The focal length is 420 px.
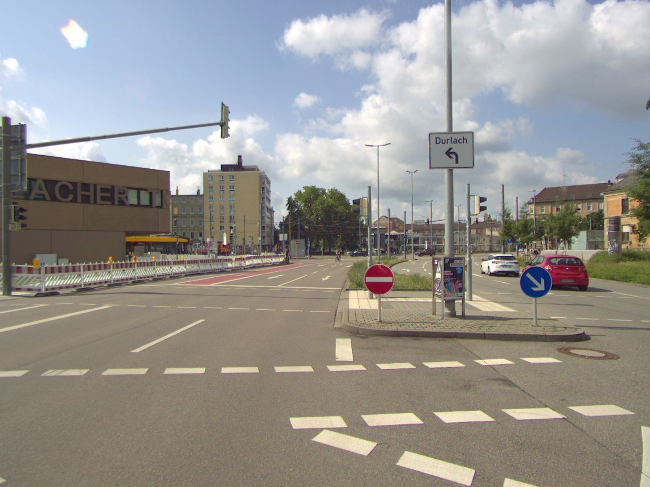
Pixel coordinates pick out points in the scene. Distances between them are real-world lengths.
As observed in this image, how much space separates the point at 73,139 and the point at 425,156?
12196 millimetres

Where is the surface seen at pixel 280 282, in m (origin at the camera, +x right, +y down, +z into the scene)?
(-2.02, 1.68, 18.75)

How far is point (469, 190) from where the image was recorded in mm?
13236

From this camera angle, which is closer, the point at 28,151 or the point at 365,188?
the point at 365,188

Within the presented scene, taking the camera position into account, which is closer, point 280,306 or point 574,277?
point 280,306

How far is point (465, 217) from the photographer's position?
13.5 metres

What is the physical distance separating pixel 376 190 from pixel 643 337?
37079mm

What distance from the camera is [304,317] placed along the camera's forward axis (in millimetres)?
9100

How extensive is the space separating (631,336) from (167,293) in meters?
11.8

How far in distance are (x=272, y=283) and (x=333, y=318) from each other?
9.35 metres

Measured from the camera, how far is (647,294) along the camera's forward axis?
51.8 ft

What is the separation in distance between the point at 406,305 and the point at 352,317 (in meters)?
3.23

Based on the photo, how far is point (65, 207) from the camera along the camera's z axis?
88.6 feet

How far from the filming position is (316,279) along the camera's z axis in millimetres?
20662

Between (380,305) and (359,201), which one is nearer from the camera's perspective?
(380,305)

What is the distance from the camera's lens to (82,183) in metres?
28.1

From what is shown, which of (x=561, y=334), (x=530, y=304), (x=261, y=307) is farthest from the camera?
(x=530, y=304)

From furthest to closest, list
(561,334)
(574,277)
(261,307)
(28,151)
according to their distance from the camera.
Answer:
(28,151)
(574,277)
(261,307)
(561,334)

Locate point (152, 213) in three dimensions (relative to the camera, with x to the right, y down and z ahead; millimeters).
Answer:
(-13308, -2230, 31484)

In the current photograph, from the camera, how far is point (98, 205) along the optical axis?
93.7ft

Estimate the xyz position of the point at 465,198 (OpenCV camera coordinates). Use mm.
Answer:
(4336, -1338, 13400)

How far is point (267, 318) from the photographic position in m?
8.85

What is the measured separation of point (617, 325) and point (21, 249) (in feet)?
97.9
